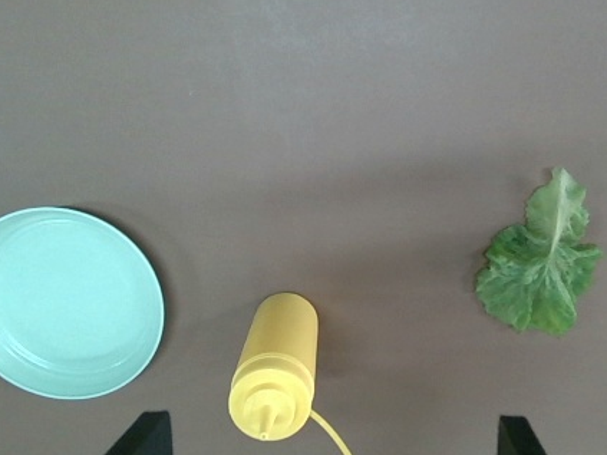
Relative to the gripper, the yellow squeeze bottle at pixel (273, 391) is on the left.
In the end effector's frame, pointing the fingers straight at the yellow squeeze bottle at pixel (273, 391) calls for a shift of 0.062 metres to the left and 0.086 metres down.
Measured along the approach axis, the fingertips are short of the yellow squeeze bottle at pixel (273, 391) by 0.231 metres.
